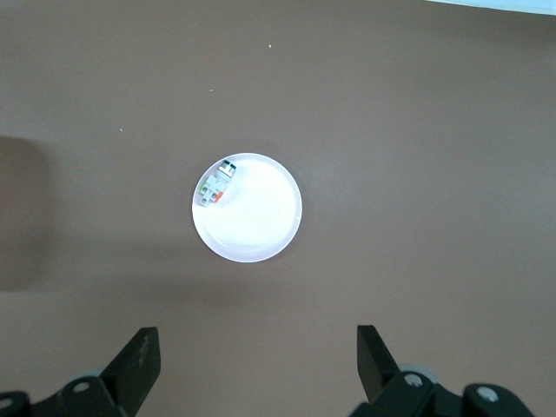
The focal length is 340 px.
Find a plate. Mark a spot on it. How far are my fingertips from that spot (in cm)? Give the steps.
Where the fingertips would meet: at (257, 332), depth ≈ 16.4 cm
Plate: at (254, 221), depth ≈ 58.1 cm
Ahead = object depth − fingertip depth = 58.1 − 16.4 = 41.7 cm
Right of the fingertips ≈ -3.4 cm
Down from the fingertips ≈ -3.9 cm
Distance = √(ahead² + right² + down²) = √(41.7² + (-3.4)² + (-3.9)²) = 42.0 cm
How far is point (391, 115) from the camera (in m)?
0.597
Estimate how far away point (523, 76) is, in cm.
61.0
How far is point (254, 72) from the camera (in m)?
0.583
